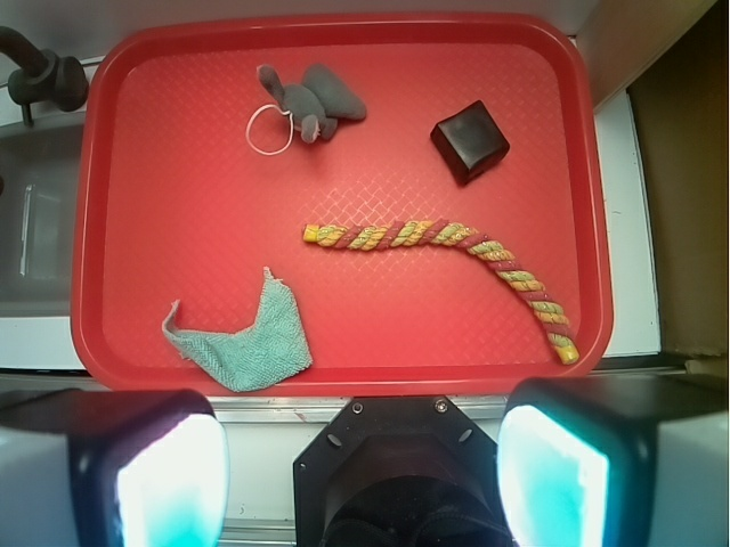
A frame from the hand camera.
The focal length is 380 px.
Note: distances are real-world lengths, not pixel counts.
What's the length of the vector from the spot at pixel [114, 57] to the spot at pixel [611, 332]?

48.3 centimeters.

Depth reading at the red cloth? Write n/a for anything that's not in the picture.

n/a

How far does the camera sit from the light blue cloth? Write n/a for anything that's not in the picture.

29.0 centimeters.

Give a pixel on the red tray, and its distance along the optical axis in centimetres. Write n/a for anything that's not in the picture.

[342, 376], 29.2 centimeters

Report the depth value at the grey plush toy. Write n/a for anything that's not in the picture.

28.7 centimeters.

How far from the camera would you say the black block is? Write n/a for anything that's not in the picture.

29.2 centimeters.

